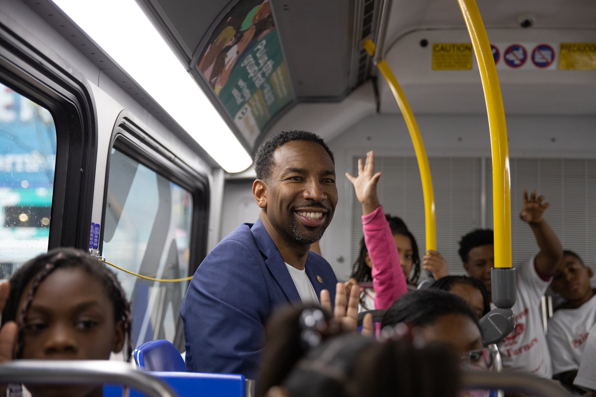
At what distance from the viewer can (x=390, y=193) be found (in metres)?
4.50

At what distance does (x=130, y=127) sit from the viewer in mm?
2473

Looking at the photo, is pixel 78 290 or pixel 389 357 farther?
pixel 78 290

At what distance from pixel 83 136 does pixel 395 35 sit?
8.30 feet

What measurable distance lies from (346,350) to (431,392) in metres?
0.10

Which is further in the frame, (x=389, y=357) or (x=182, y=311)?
(x=182, y=311)

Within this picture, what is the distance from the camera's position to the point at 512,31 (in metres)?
3.74

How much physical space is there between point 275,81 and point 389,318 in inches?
105

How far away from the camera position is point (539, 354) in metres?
3.19

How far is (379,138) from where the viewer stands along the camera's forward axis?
14.9ft

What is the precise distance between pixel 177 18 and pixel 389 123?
9.27 ft

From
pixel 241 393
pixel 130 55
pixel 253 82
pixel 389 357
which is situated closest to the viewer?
pixel 389 357

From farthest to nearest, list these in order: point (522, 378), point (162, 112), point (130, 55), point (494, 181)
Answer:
point (162, 112)
point (130, 55)
point (494, 181)
point (522, 378)

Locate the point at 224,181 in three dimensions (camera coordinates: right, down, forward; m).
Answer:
(-0.61, -0.14, 4.31)

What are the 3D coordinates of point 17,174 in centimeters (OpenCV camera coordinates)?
(-102, -9, 189)

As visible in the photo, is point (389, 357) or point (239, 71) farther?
point (239, 71)

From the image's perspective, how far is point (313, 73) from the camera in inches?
149

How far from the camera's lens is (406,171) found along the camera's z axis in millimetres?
4504

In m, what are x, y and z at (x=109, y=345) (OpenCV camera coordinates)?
(-0.42, 0.33, 1.15)

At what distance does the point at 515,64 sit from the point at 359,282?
1.93 metres

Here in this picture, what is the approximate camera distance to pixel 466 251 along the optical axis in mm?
3705

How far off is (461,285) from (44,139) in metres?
1.79

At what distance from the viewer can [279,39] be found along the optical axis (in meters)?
3.25
